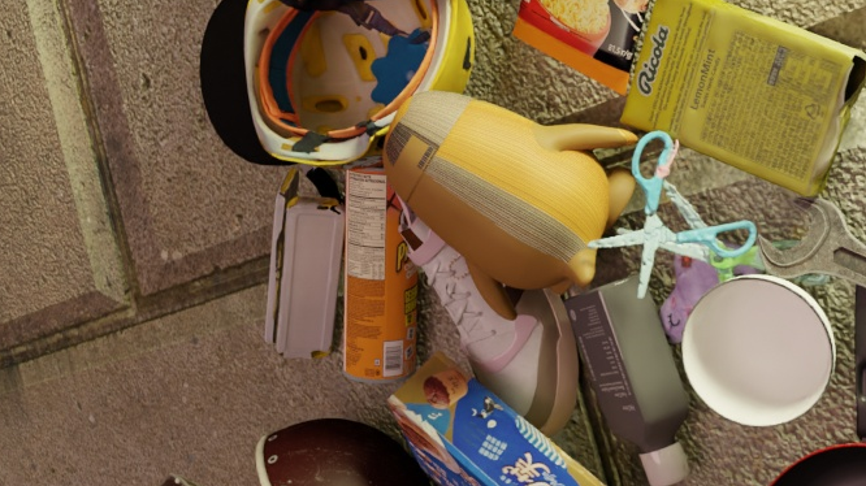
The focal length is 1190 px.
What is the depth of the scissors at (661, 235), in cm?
94.2
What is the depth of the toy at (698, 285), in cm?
98.3
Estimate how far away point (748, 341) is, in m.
0.879
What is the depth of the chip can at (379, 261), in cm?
119.0
